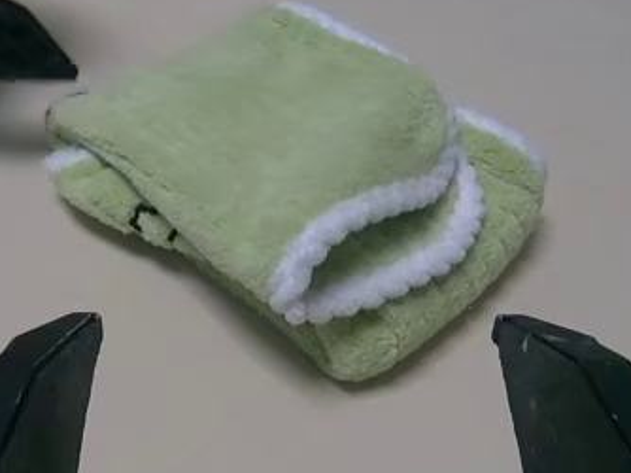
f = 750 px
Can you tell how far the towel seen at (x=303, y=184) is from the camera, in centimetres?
23.0 centimetres
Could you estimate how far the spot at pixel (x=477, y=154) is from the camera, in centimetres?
27.8 centimetres
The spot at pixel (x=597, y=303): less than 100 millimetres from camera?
no
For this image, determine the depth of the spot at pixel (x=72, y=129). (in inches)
10.6 inches
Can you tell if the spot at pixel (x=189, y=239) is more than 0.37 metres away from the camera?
no
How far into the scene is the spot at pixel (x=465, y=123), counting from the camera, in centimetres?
28.1 centimetres
